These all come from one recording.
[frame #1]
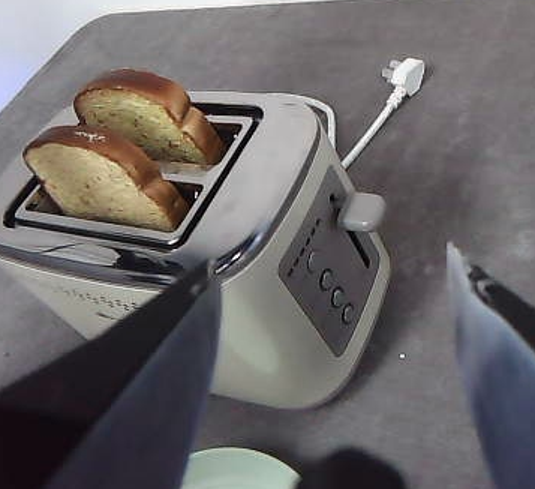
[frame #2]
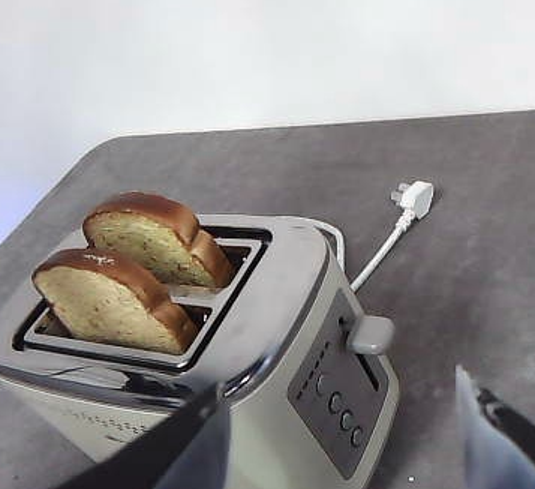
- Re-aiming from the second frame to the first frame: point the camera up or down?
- Down
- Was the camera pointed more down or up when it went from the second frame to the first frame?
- Down
